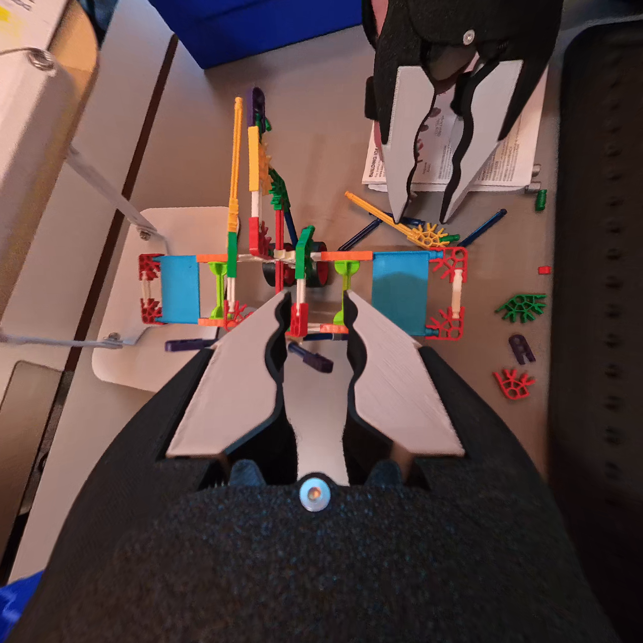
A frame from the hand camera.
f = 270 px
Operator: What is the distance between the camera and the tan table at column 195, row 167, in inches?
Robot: The tan table at column 195, row 167 sits about 14.1 inches away.
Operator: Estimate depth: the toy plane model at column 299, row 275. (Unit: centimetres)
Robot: Estimated at 17.5 centimetres.
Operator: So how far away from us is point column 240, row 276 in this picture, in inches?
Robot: I'd estimate 12.0 inches.
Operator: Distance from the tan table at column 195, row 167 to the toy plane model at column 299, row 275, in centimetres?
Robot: Around 29.5 centimetres.
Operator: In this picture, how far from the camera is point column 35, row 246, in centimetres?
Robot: About 41.1 centimetres.
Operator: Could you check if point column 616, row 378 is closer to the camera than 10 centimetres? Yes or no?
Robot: No
